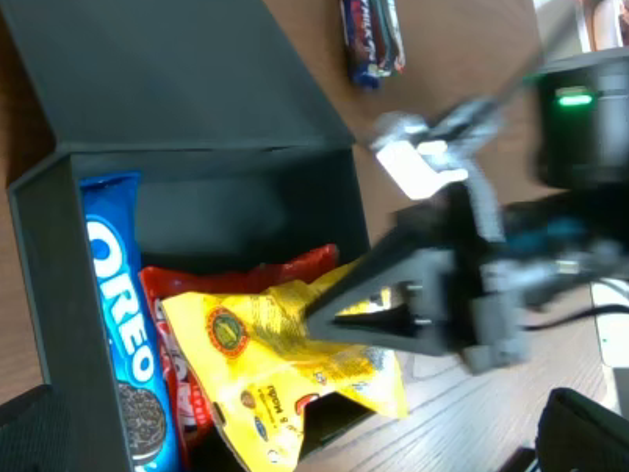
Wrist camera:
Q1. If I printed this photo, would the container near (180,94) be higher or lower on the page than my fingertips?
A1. Higher.

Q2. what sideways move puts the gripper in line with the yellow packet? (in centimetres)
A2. 1.8 centimeters left.

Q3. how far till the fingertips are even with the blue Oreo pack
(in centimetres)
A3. 18.2 centimeters.

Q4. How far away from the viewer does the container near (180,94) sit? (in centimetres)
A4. 27.5 centimeters.

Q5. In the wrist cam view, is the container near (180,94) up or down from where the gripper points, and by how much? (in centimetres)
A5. 1.9 centimeters up.

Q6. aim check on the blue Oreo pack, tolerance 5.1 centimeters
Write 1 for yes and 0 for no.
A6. 0

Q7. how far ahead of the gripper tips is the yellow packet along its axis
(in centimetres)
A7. 15.1 centimeters.

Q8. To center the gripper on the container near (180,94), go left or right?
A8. Left.

